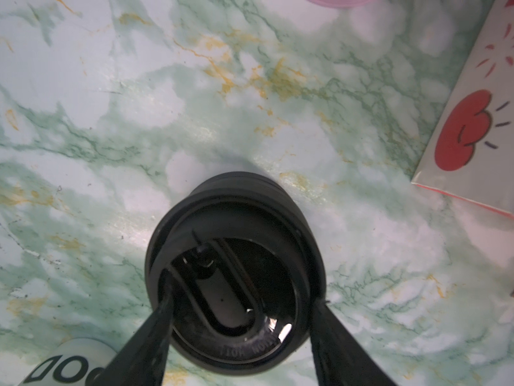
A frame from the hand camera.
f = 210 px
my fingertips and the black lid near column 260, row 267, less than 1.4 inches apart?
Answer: yes
